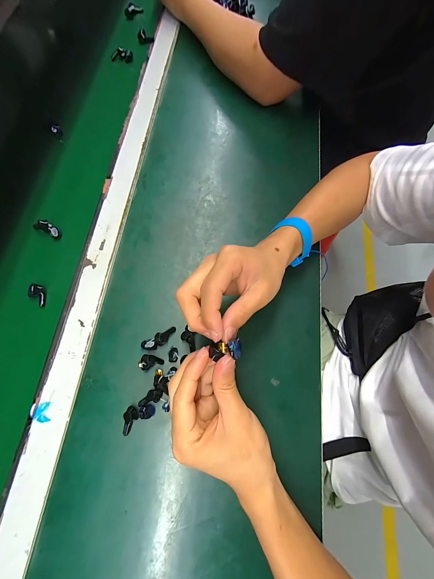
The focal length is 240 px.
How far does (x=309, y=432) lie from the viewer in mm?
288

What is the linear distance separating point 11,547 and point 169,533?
0.158 meters

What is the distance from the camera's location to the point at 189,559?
24.1 cm

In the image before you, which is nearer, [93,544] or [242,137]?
[93,544]

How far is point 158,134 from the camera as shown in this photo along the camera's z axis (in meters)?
0.428

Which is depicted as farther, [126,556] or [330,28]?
[330,28]

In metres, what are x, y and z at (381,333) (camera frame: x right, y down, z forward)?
(0.260, 0.070, 0.387)

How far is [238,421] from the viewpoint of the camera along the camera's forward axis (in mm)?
199

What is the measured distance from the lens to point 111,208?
0.376 meters

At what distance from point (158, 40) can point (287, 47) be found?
28.5 centimetres

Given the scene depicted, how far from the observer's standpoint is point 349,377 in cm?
43.2

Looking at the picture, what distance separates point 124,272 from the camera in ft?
1.118

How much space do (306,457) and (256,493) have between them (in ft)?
0.346

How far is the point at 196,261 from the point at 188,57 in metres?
0.452

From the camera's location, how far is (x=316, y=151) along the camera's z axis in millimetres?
429

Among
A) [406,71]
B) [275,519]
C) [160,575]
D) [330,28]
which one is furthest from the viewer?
[406,71]

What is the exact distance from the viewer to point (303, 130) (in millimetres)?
458

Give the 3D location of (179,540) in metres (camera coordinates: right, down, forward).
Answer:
(-0.040, 0.262, 0.244)

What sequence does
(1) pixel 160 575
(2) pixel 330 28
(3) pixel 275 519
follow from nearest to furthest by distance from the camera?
(3) pixel 275 519 < (1) pixel 160 575 < (2) pixel 330 28

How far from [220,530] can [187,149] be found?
1.721ft

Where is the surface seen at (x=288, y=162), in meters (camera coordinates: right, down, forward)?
(0.122, -0.216, 0.427)

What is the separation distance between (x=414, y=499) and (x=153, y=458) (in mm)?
281

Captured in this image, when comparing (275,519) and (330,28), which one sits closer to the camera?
(275,519)
